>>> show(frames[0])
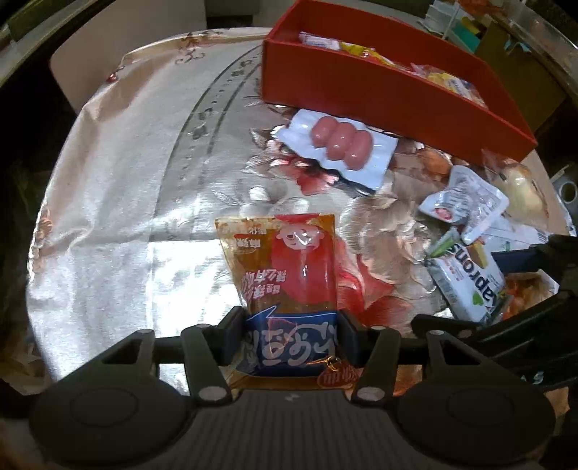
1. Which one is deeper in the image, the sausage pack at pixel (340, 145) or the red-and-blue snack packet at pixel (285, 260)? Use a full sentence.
Comparing how far the red-and-blue snack packet at pixel (285, 260) and the sausage pack at pixel (340, 145) are from the camera, the farther is the sausage pack.
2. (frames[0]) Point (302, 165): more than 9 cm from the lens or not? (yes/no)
Yes.
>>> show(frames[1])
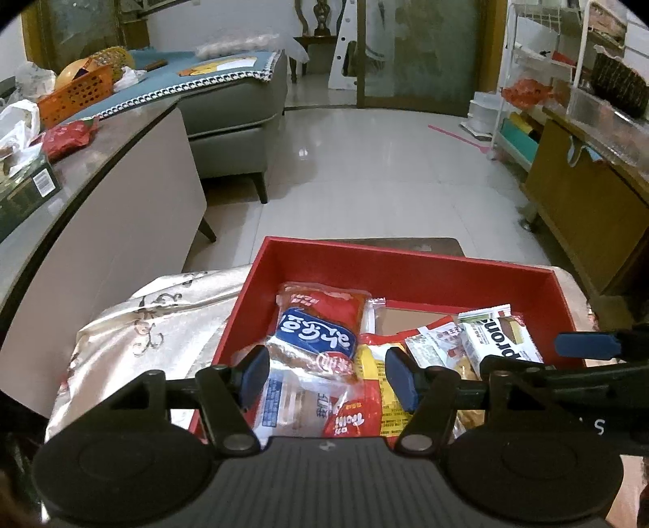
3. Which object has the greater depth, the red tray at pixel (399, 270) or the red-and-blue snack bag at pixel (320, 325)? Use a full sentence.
Of the red tray at pixel (399, 270) and the red-and-blue snack bag at pixel (320, 325), the one with the larger depth is the red tray.
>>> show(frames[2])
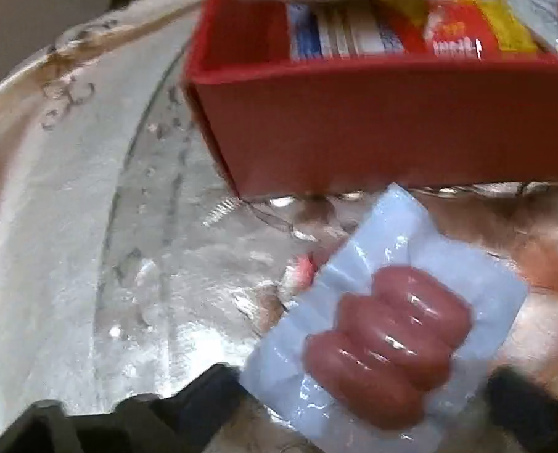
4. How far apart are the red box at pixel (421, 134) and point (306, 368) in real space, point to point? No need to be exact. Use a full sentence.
The red box at pixel (421, 134) and point (306, 368) are 9 cm apart.
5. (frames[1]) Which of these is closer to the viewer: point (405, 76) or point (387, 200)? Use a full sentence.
Looking at point (405, 76) and point (387, 200), the camera sits closer to point (387, 200).
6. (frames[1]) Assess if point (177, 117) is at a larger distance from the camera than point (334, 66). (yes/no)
No.
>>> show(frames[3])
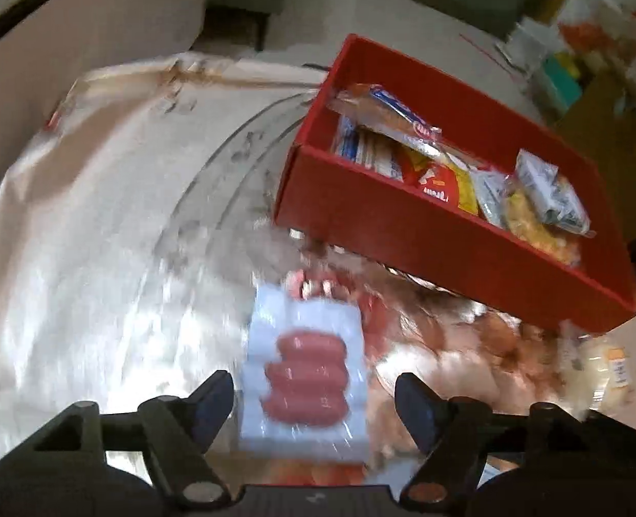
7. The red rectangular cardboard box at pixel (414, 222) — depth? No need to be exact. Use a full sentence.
The depth of the red rectangular cardboard box at pixel (414, 222) is 22 cm.
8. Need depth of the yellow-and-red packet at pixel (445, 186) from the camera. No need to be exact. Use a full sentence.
Relative to the camera, the yellow-and-red packet at pixel (445, 186) sits at a depth of 25 cm.
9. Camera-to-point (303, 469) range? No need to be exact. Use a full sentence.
The camera's distance to point (303, 469) comes out to 18 cm.
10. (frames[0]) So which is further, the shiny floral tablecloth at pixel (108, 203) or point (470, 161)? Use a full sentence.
Of the shiny floral tablecloth at pixel (108, 203) and point (470, 161), the more remote from the camera is point (470, 161).
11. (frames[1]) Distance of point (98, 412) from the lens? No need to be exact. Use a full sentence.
The photo places point (98, 412) at a depth of 6 cm.
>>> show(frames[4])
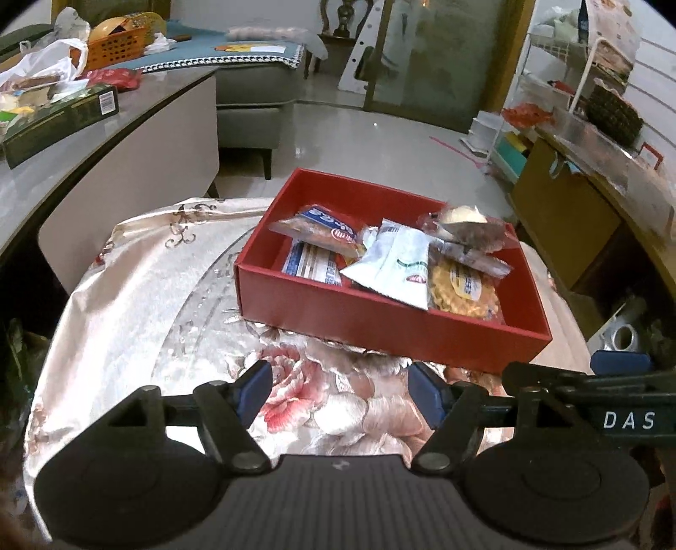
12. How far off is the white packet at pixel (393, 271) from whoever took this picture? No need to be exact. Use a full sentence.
Seen from the camera, the white packet at pixel (393, 271) lies at a depth of 25 cm.
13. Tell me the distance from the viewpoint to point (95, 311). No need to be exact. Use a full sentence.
From where the picture was taken, point (95, 311) is about 24 cm away.
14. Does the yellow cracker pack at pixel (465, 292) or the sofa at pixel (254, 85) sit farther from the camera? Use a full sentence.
Comparing how far the yellow cracker pack at pixel (465, 292) and the sofa at pixel (254, 85) are from the camera, the farther is the sofa.
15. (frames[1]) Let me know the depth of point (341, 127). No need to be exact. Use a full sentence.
The depth of point (341, 127) is 127 cm.
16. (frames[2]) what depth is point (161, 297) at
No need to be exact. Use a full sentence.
The estimated depth of point (161, 297) from the camera is 18 cm.
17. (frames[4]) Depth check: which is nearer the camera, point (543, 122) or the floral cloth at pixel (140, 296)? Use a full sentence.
In the comparison between point (543, 122) and the floral cloth at pixel (140, 296), the closer to the camera is the floral cloth at pixel (140, 296).
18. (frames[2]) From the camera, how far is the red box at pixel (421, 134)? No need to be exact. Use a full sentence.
Judging by eye, the red box at pixel (421, 134) is 16 cm from the camera.
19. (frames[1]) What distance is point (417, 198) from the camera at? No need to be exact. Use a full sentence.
The depth of point (417, 198) is 88 cm.
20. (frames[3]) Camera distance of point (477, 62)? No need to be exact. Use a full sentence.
From the lens, point (477, 62) is about 119 cm away.
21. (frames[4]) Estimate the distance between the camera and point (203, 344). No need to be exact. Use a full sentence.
The camera sees point (203, 344) at a depth of 26 cm.
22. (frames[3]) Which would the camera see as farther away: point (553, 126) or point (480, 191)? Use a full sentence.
In terms of distance to the camera, between point (553, 126) and point (480, 191) the larger belongs to point (553, 126).
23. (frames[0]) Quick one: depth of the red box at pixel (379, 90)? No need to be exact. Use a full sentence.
Seen from the camera, the red box at pixel (379, 90) lies at a depth of 19 cm.
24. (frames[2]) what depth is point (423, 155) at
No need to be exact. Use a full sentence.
Looking through the camera, point (423, 155) is about 17 cm away.
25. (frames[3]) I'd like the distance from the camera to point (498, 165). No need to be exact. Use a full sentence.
Relative to the camera, point (498, 165) sits at a depth of 36 cm.
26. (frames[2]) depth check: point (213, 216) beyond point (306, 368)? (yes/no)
Yes.
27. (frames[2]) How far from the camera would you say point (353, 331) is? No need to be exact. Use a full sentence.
Judging by eye, point (353, 331) is 14 cm from the camera.
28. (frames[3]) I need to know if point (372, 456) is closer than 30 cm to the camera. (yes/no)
Yes.
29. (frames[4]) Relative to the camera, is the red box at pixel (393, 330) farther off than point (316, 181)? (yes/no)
No.
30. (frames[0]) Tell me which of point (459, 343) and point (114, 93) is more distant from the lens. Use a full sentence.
In terms of distance to the camera, between point (459, 343) and point (114, 93) the larger belongs to point (114, 93).
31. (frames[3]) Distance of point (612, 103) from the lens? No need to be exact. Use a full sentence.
Point (612, 103) lies at roughly 61 cm from the camera.
